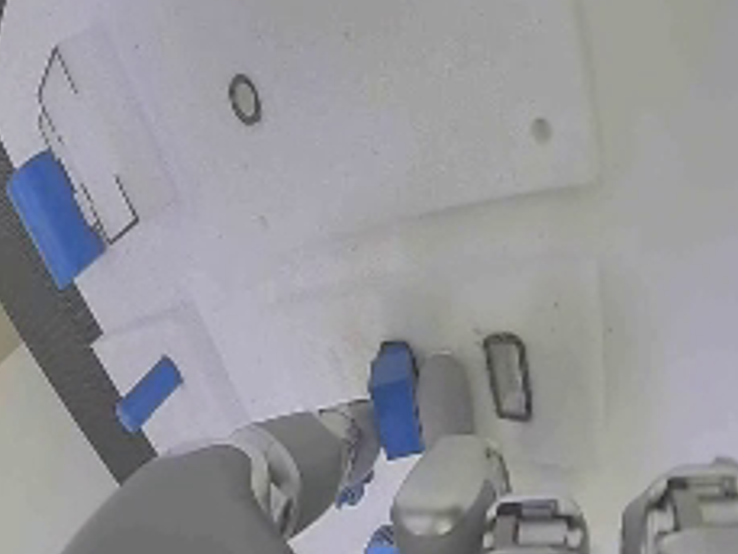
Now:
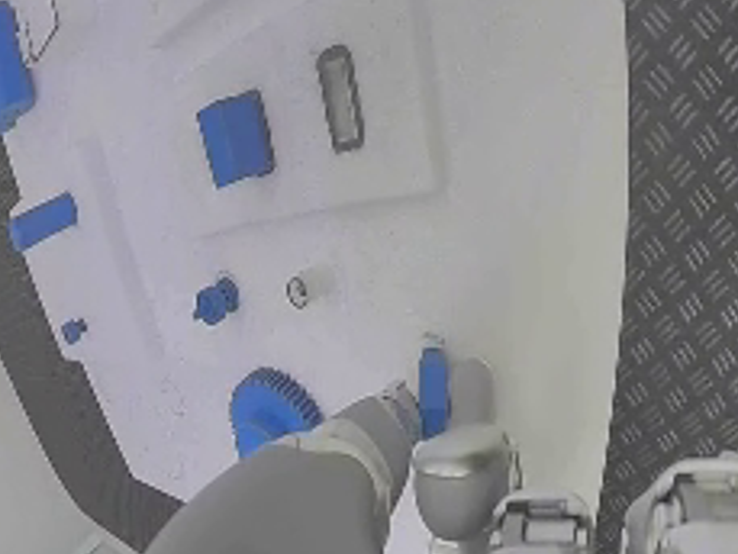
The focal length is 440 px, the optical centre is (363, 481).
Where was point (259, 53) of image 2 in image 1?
[408, 310]
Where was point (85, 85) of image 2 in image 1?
[171, 257]
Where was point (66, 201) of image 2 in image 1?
[166, 367]
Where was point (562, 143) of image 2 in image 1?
[722, 448]
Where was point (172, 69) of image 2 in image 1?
[291, 282]
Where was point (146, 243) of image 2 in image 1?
[265, 409]
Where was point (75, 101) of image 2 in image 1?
[160, 268]
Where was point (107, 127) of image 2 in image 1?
[207, 304]
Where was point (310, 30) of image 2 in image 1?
[474, 304]
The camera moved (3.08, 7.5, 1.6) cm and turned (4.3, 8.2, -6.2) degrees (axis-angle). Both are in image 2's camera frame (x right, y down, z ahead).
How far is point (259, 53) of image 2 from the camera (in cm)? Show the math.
Match in image 1: (408, 310)
Lens distortion: too large to triangulate
Depth by eye ≈ 10.8 cm
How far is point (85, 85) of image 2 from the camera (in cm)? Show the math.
Match in image 1: (171, 257)
Lens distortion: too large to triangulate
Depth by eye ≈ 15.4 cm
